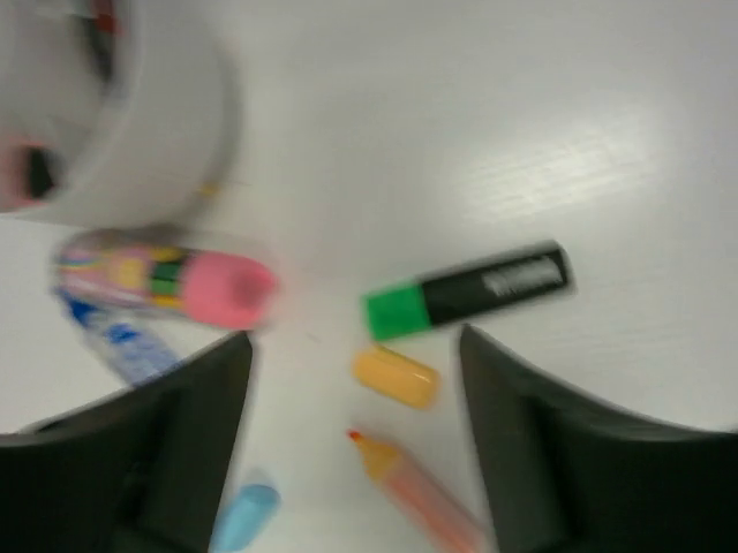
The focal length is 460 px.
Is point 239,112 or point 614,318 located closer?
point 614,318

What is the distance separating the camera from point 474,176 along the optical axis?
9.47 inches

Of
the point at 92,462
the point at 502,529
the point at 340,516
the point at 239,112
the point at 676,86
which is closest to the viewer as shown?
the point at 92,462

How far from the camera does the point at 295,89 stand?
27.1 cm

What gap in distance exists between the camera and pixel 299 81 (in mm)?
271

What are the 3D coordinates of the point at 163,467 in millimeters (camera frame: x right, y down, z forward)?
(-36, 33, 79)

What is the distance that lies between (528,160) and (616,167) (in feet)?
0.135

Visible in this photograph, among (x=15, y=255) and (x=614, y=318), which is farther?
(x=15, y=255)

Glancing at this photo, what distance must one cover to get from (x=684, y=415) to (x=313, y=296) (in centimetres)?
19.6

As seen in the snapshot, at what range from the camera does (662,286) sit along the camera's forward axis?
0.214 metres

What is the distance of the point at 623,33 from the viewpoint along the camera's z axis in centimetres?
22.1

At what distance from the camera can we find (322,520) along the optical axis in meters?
0.262

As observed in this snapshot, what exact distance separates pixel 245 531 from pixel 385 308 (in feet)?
0.517

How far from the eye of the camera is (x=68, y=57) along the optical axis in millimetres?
203

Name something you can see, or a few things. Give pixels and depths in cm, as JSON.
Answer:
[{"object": "green highlighter", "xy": [461, 290], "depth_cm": 22.5}]

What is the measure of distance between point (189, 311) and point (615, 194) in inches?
8.96

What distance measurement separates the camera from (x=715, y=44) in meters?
0.209

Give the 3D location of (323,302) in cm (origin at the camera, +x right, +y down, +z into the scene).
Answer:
(-2.8, 1.3, 26.4)
